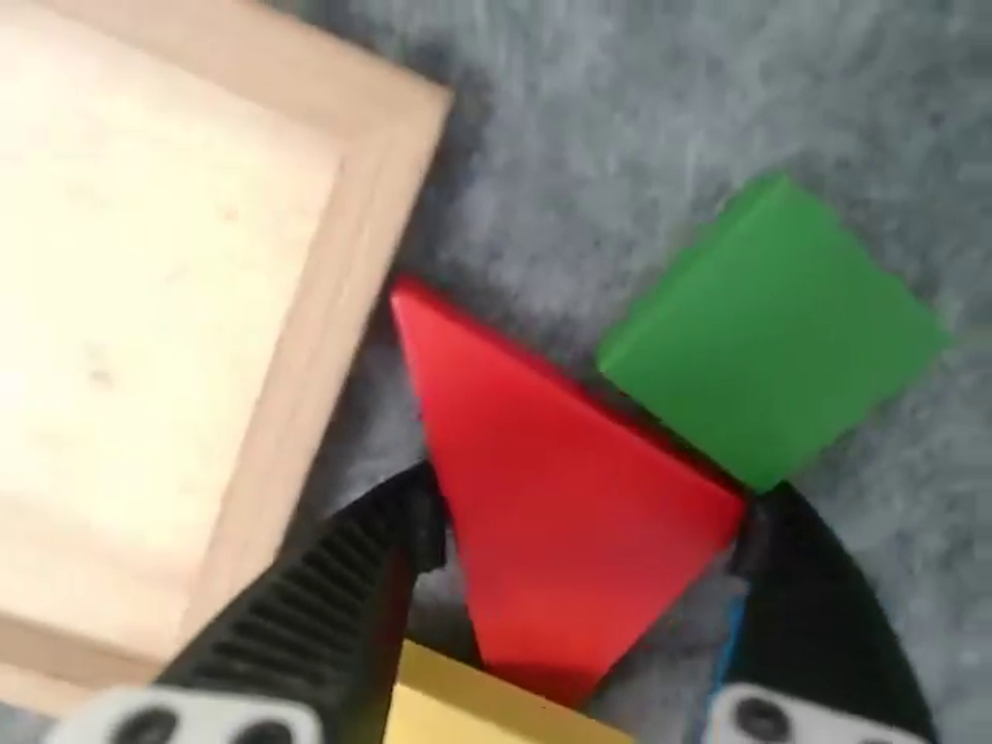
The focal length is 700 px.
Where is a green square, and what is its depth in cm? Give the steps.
Location: (774, 347)
Edge pixels: (679, 436), (862, 248)
Size in the image = √((862 - 679)² + (436 - 248)²) = 262 px
Actual size ≈ 3.5 cm
Distance from the camera = focal length × actual size / size in the image = 700 × 3.5 / 262 = 9.4 cm
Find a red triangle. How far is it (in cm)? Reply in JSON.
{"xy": [558, 498], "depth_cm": 11.0}
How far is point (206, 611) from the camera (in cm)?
11.5
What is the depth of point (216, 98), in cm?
9.1
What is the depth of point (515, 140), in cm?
9.7
